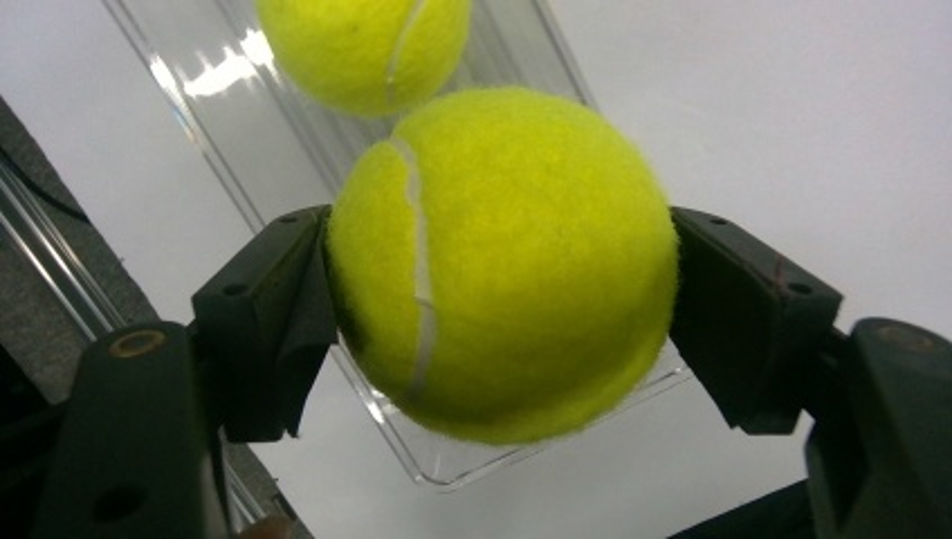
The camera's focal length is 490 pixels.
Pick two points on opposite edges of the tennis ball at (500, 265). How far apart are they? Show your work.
True size ≈ 6.5 cm
Edge pixels: (335, 307), (671, 223)
Apparent size = √((671 - 335)² + (307 - 223)²) = 346 px
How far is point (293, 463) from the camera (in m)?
0.236
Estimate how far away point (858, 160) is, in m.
0.203
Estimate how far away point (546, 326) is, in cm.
7.9
